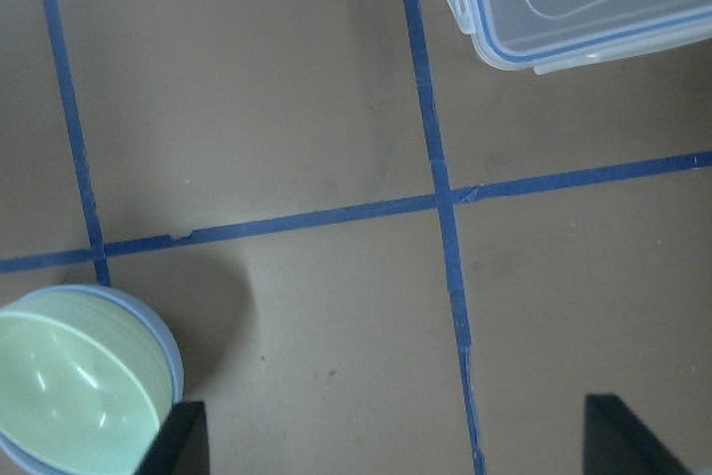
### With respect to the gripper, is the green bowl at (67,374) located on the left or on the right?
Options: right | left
left

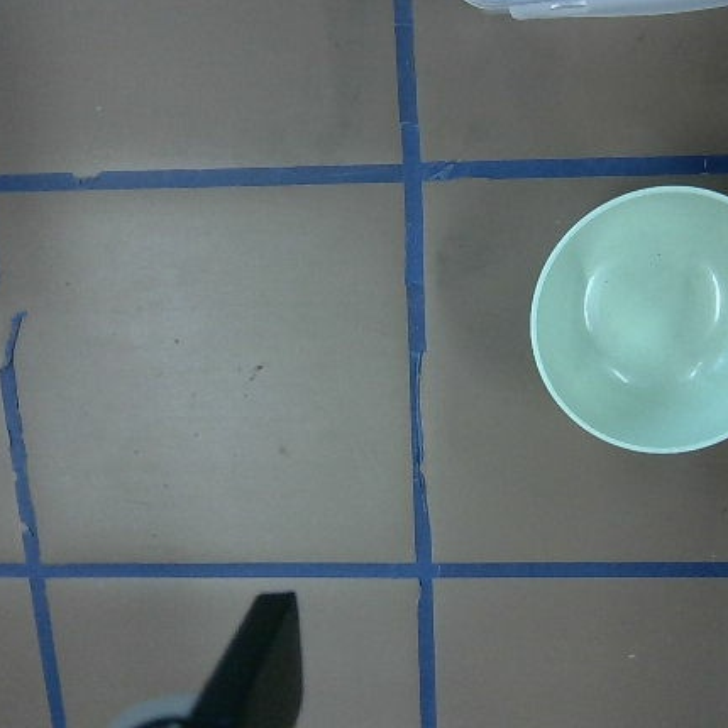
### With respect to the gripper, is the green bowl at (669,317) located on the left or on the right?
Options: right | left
right

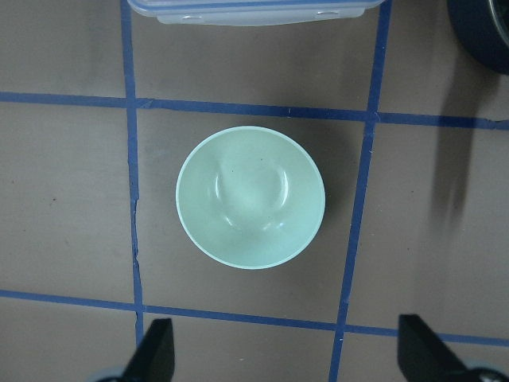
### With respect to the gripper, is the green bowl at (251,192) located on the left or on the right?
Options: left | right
left

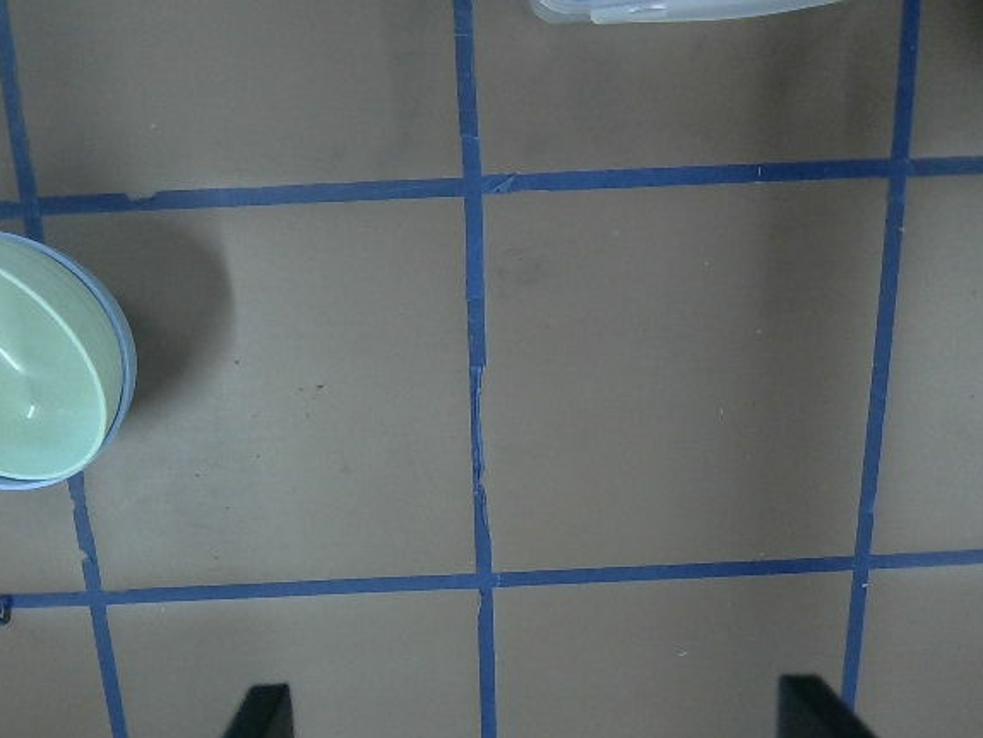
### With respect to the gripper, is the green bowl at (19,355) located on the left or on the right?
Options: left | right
left

